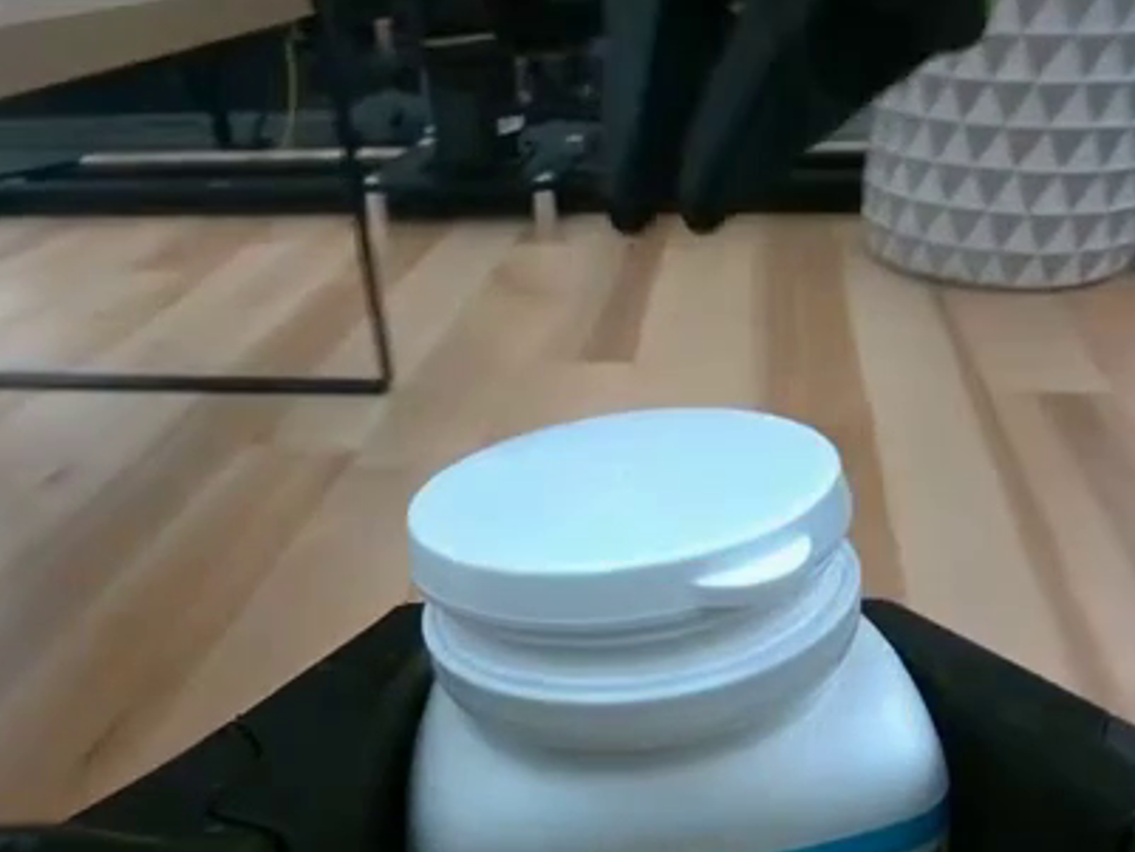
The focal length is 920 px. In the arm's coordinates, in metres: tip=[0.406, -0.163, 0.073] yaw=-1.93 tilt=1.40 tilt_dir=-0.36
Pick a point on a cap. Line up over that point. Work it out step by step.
Cap: at (629, 525)
Going straight down, the gripper lands at: (636, 651)
Gap right in the picture ≈ -0.003 m
Gap up in the picture ≈ -0.024 m (as if seen from straight overhead; perspective puts the point's pixel above the landing spot)
Picture right, in the arm's axes = (cos(yaw), sin(yaw)) = (cos(-1.93), sin(-1.93)) = (-0.352, -0.936)
Picture up, in the arm's axes = (-sin(yaw), cos(yaw)) = (0.936, -0.352)
Move = gap right × picture right + gap up × picture up = -0.003 × (-0.352, -0.936) + (-0.024) × (0.936, -0.352) = (-0.021, 0.011) m
New position = tip + move = (0.406, -0.163) + (-0.021, 0.011) = (0.385, -0.152) m
Length of the move = √((-0.021)² + 0.011²) = 0.024 m
Lined up before moving (within 0.02 m)? 0.024 ≥ 0.02, so no
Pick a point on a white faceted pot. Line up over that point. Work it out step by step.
White faceted pot: at (1040, 142)
Going straight down, the gripper lands at: (636, 651)
Gap right in the picture ≈ 0.198 m
Gap up in the picture ≈ 0.328 m
Picture right, in the arm's axes = (cos(yaw), sin(yaw)) = (cos(-1.93), sin(-1.93)) = (-0.352, -0.936)
Picture up, in the arm's axes = (-sin(yaw), cos(yaw)) = (0.936, -0.352)
Move = gap right × picture right + gap up × picture up = 0.198 × (-0.352, -0.936) + 0.328 × (0.936, -0.352) = (0.237, -0.301) m
New position = tip + move = (0.406, -0.163) + (0.237, -0.301) = (0.643, -0.464) m
Length of the move = √(0.237² + (-0.301)²) = 0.383 m
Lined up before moving (within 0.02 m)? 0.383 ≥ 0.02, so no
